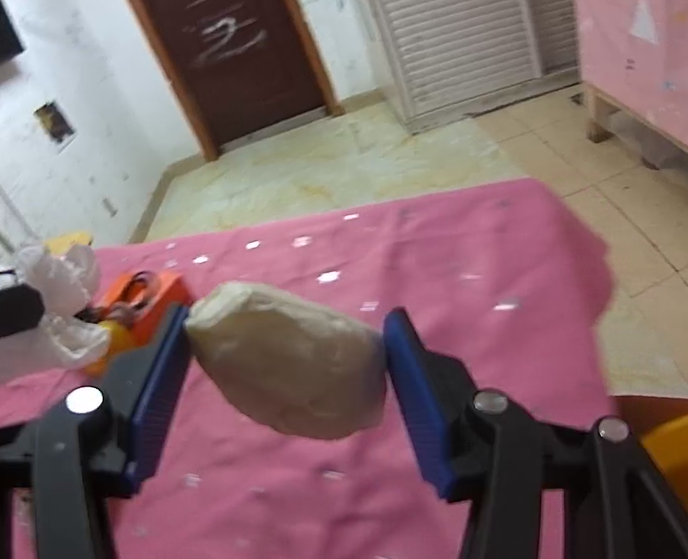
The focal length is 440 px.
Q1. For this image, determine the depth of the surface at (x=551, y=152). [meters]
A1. 1.56

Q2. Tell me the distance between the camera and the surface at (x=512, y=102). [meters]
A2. 1.93

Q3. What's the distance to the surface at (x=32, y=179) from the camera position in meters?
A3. 1.33

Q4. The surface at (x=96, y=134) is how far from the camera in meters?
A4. 1.85

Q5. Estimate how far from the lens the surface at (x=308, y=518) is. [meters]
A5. 0.18

